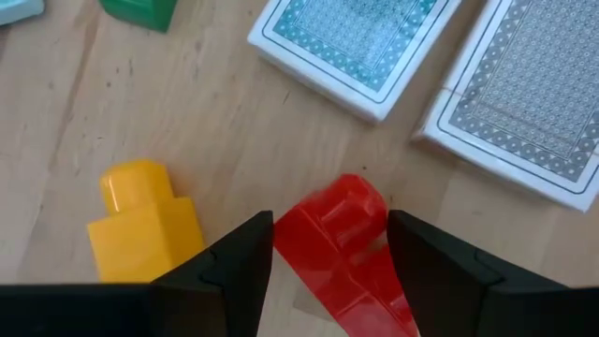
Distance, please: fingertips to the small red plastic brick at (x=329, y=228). 0.3 cm
